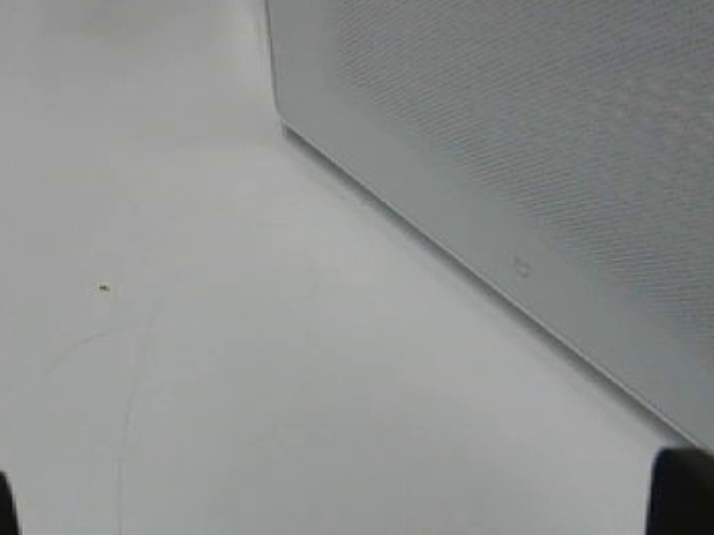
what is distance between point (192, 312) and the microwave door at (643, 165)
(Unit: cm) Answer in a sentence. The actual distance between point (192, 312) and the microwave door at (643, 165) is close to 22.6 centimetres.
Which object lies further away from the lens, point (485, 318) or the microwave door at (643, 165)? Answer in a sentence. Of the pair point (485, 318) and the microwave door at (643, 165), the one farther out is point (485, 318).
distance camera point (3, 261)
(Unit: cm) Answer in a sentence. The distance between the lens and point (3, 261) is 50.4 centimetres.
